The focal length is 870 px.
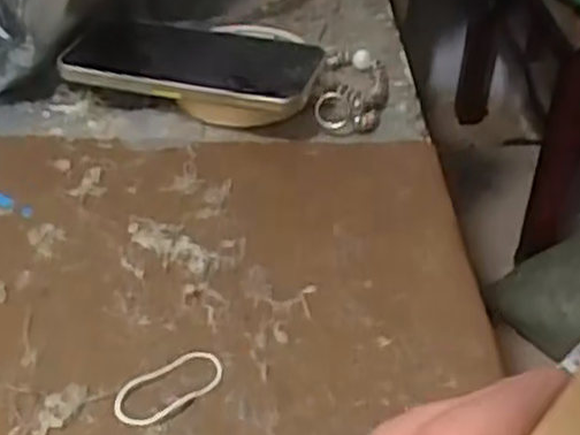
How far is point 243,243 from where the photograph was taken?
17.87 inches

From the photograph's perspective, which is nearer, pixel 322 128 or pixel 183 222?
pixel 183 222

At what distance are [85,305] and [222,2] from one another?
0.30 meters

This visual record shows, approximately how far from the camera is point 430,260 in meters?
0.44

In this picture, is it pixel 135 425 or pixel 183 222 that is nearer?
pixel 135 425

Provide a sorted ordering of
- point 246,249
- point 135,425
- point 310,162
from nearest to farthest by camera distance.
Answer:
point 135,425 → point 246,249 → point 310,162

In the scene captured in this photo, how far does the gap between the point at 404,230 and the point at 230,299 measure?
0.341 ft

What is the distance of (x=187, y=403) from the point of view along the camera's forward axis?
1.201 feet

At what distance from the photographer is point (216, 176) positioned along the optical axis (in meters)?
0.50

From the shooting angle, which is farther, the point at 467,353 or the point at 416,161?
the point at 416,161

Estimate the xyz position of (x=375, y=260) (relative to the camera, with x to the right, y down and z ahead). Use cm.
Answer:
(4.4, 2.2, 44.2)

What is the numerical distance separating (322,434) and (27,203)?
0.722 feet

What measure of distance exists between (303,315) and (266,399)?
0.182ft

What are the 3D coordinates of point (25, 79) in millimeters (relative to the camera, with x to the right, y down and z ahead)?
(-168, -87, 549)

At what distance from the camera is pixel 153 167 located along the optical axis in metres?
0.50

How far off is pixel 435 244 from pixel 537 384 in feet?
0.61

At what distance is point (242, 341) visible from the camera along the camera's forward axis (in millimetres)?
399

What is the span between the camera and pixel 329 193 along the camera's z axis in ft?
1.59

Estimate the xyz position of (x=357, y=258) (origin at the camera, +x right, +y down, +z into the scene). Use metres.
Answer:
(0.034, 0.021, 0.445)

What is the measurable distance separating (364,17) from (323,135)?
0.18m

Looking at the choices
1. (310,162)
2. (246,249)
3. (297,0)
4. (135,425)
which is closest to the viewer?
(135,425)

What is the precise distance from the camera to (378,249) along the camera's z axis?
0.45 m

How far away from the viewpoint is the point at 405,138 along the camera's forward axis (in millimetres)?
541
